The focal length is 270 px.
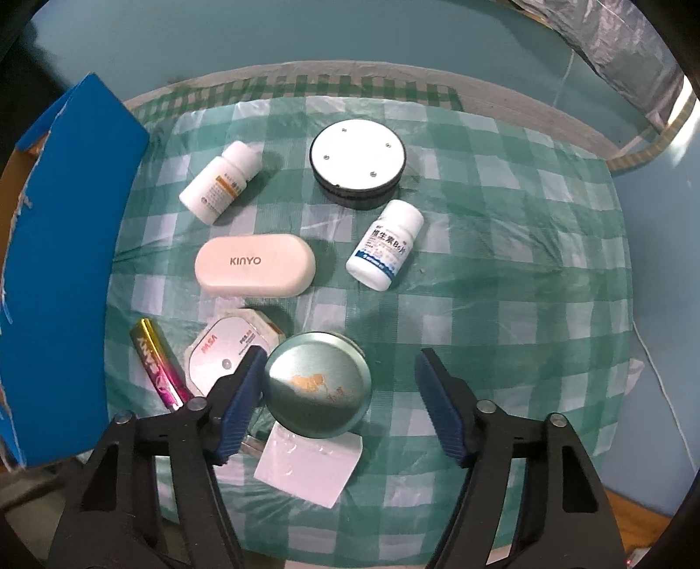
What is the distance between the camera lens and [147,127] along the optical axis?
0.20 meters

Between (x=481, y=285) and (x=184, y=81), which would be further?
(x=184, y=81)

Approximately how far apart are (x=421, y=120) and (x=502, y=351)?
18.8 cm

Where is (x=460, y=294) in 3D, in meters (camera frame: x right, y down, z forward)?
(0.078, 0.007, 0.162)

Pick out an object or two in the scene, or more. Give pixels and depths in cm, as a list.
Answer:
- white paper sheet (309, 466): 12.2 cm
- orange label (221, 182): 15.4 cm
- gold-and-pink battery (160, 366): 15.2 cm
- blue label (385, 245): 14.2 cm
- white oblong KINYO case (256, 265): 14.4 cm
- round green metal tin (318, 385): 9.7 cm

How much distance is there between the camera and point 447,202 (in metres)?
0.17

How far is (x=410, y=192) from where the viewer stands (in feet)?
0.57

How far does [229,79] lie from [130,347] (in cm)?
82.3

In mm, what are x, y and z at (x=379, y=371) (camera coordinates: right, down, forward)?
(25, 54, 156)

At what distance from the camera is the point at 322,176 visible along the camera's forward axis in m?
0.15

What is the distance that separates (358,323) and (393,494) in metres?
0.12

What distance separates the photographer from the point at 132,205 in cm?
18.7

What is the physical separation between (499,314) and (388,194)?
0.11 m

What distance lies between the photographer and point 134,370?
0.530ft

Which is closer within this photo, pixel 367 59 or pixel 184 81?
pixel 367 59

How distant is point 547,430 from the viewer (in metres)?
0.06

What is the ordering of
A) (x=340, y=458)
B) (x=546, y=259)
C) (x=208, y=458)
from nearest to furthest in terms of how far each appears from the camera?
(x=208, y=458)
(x=340, y=458)
(x=546, y=259)

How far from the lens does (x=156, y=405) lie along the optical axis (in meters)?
0.16
